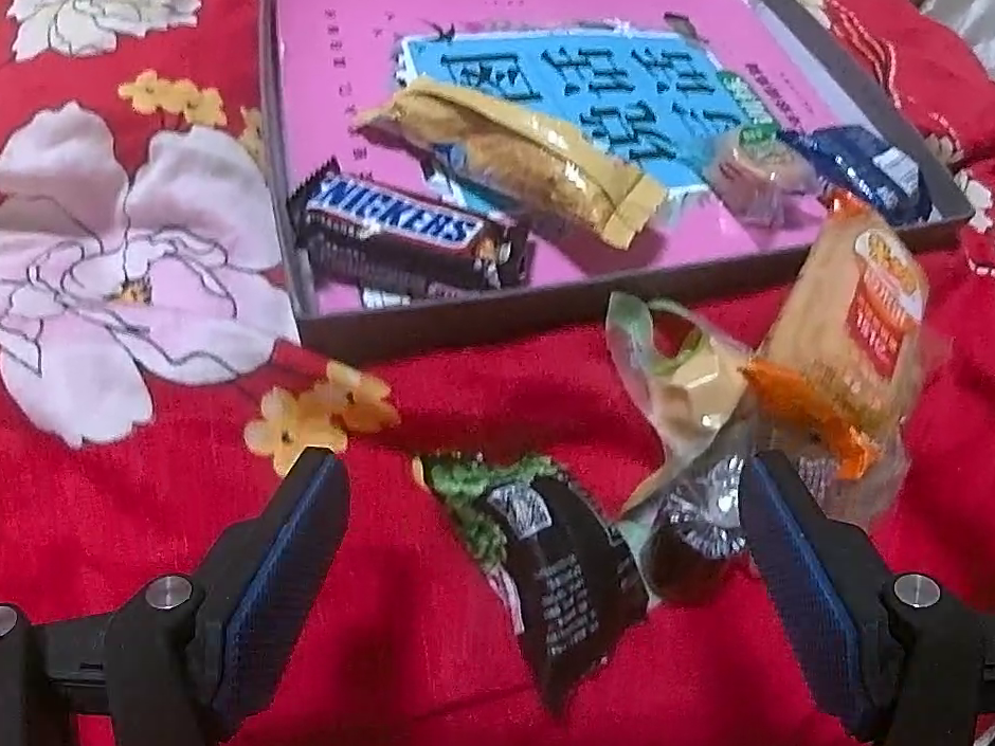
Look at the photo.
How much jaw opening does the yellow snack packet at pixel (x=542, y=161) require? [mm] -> About 30 mm
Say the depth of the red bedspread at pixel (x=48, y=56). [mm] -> About 201 mm
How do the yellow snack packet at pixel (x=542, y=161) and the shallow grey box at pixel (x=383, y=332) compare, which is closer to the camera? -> The shallow grey box
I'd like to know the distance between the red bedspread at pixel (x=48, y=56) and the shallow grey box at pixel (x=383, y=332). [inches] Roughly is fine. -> About 8 in
